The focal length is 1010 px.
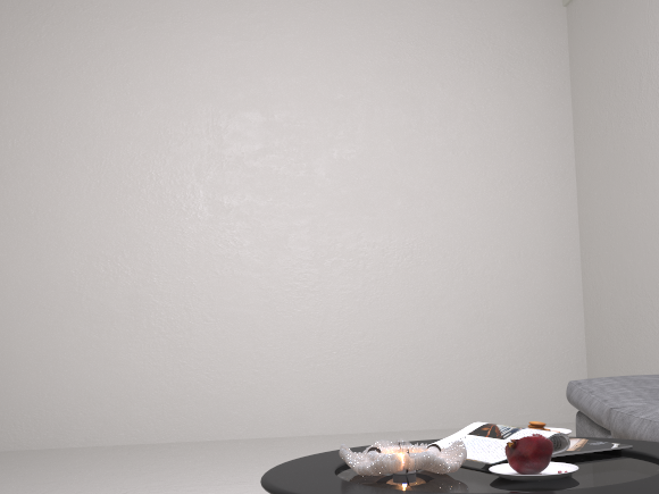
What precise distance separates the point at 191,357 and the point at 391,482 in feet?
16.1

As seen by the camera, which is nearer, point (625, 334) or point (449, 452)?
point (449, 452)

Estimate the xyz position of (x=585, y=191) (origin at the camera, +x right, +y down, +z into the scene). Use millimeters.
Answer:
(1745, -379, 6785)

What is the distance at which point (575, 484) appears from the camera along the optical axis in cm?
179

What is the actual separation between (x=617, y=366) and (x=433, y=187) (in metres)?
1.71

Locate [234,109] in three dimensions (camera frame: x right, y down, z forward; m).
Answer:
(-0.64, -0.93, 6.84)

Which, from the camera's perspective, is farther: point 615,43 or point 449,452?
point 615,43

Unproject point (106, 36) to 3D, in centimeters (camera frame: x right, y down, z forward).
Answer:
(-150, -142, 681)

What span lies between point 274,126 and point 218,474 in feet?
8.55

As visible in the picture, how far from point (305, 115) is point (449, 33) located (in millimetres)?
1175

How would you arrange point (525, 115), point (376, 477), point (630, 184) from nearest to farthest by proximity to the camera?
1. point (376, 477)
2. point (630, 184)
3. point (525, 115)

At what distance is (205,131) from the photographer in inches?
268

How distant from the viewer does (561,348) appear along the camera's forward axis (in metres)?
6.88

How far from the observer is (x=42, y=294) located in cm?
666

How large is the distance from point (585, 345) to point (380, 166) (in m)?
1.88

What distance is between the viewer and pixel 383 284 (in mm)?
6825

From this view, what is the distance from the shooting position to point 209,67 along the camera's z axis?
6.85m

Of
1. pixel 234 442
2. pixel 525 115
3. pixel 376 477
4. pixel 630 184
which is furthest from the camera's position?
pixel 525 115

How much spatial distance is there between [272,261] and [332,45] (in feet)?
5.08

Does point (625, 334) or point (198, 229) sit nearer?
point (625, 334)

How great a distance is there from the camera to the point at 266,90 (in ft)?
22.5

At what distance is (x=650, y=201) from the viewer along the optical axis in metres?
5.68

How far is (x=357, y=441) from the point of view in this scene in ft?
20.7
